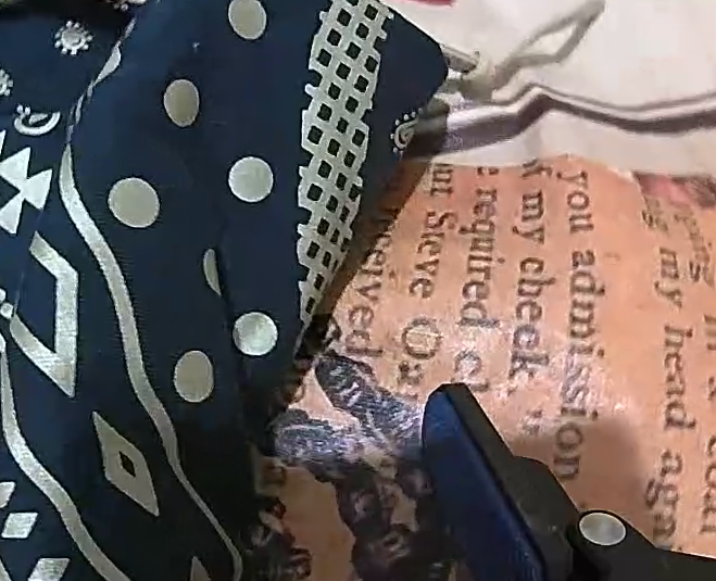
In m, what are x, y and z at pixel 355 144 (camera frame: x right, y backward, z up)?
(0.000, -0.133, 0.029)

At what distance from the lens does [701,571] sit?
0.079 m

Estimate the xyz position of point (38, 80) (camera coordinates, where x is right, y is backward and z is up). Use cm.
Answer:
(-8.1, -15.2, 5.4)

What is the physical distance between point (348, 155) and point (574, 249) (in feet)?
0.175

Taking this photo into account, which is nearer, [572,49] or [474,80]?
[474,80]

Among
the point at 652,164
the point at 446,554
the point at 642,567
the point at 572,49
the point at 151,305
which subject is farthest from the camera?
the point at 572,49

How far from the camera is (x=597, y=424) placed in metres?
0.123

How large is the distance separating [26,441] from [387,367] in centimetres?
7.1

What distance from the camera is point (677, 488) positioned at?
119 mm

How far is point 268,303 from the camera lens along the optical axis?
122 millimetres

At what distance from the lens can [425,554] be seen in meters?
0.118

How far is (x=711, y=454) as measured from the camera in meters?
0.122

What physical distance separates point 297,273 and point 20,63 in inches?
3.87

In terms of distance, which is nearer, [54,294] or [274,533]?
[54,294]

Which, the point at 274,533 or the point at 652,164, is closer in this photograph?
the point at 274,533

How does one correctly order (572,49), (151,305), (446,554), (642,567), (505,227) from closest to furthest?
1. (642,567)
2. (151,305)
3. (446,554)
4. (505,227)
5. (572,49)

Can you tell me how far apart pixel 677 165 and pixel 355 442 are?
0.116m

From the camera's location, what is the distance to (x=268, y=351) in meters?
0.121

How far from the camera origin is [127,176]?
0.318ft

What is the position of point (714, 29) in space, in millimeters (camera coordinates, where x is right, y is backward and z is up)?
(131, -200, 85)

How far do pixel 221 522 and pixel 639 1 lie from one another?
204 millimetres

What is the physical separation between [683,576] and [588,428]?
46mm

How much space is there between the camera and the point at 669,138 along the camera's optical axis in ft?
0.578
